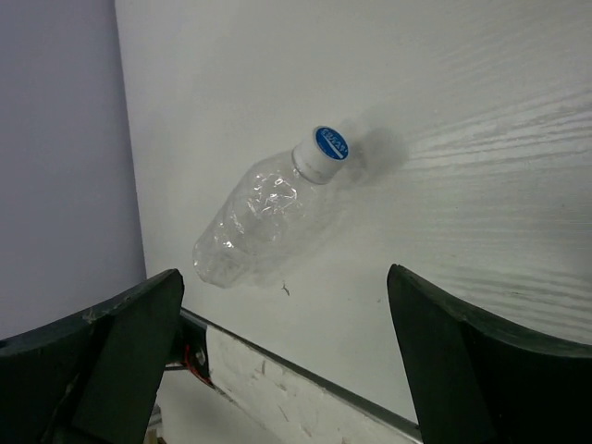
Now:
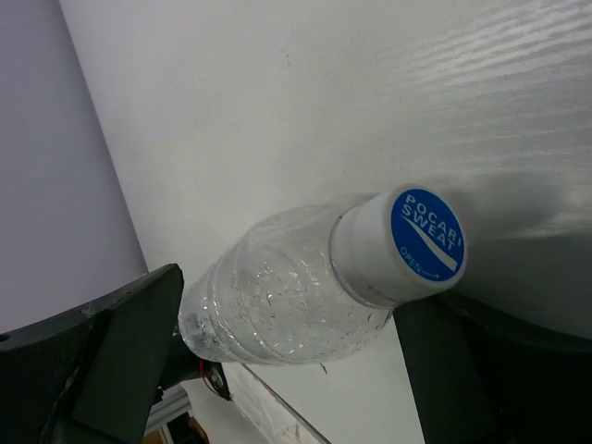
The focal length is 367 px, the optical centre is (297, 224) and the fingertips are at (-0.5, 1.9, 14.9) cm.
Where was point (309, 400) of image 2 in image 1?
[276, 329]
